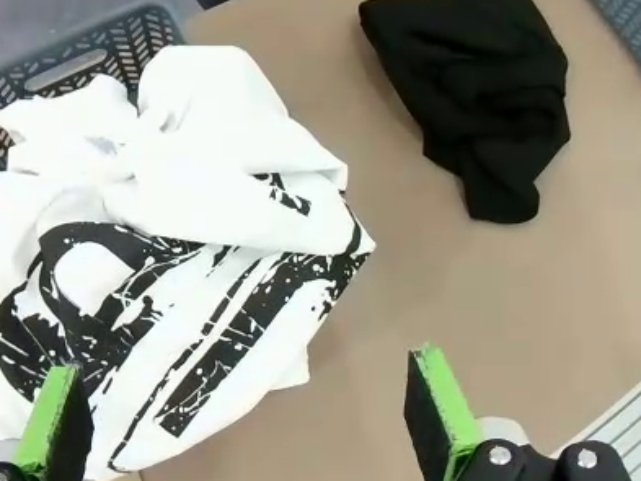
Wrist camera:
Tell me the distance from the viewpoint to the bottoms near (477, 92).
22.1 in.
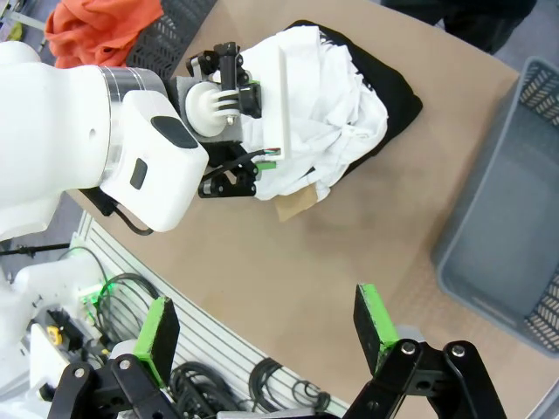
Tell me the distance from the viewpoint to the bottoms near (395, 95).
15.4 in.
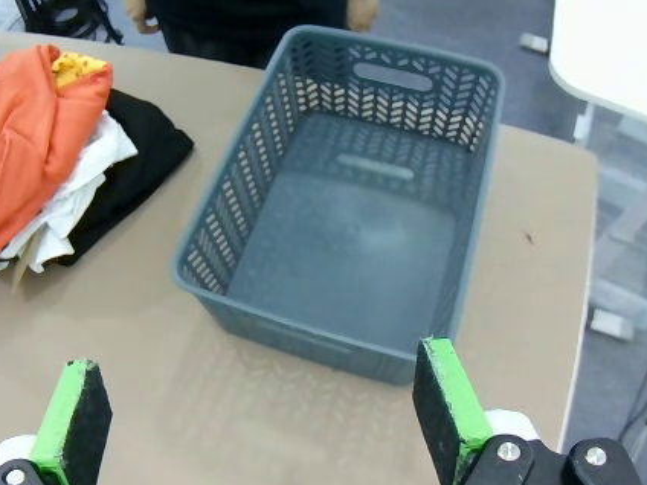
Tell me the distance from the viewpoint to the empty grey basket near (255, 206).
22.2 in.
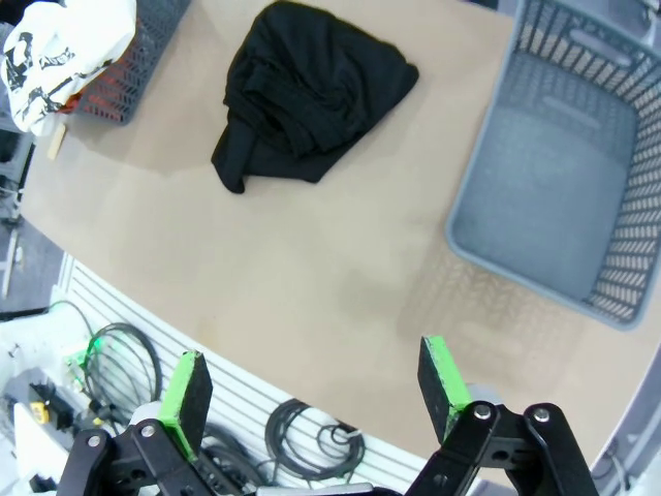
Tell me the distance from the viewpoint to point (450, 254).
17.3 in.
